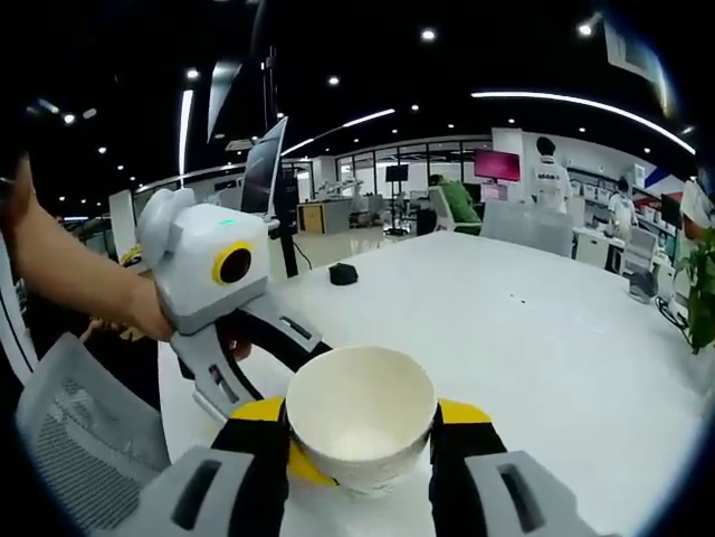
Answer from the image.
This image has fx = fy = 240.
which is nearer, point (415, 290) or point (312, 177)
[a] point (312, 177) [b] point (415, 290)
b
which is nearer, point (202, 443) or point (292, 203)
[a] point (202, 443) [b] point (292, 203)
a
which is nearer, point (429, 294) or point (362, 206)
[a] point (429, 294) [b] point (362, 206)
a
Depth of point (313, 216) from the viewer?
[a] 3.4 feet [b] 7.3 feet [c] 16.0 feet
c
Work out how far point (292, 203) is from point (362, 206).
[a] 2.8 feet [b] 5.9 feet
b
